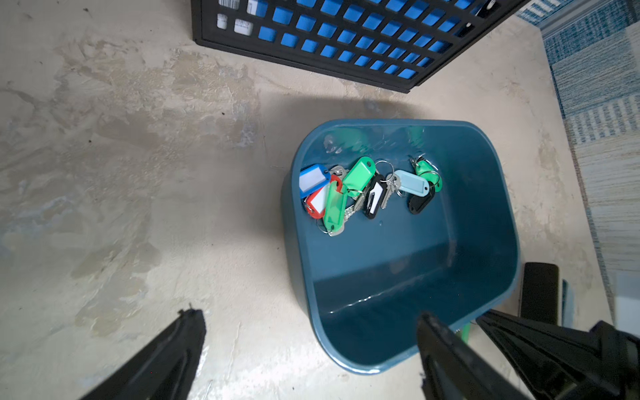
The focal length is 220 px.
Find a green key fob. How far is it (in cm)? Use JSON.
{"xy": [361, 174], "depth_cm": 23.1}
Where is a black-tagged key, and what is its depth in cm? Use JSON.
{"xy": [376, 185], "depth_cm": 24.0}
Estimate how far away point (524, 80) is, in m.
0.453
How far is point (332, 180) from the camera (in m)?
0.220
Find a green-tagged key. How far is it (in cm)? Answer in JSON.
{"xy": [425, 171], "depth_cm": 27.5}
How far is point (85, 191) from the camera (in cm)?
15.1
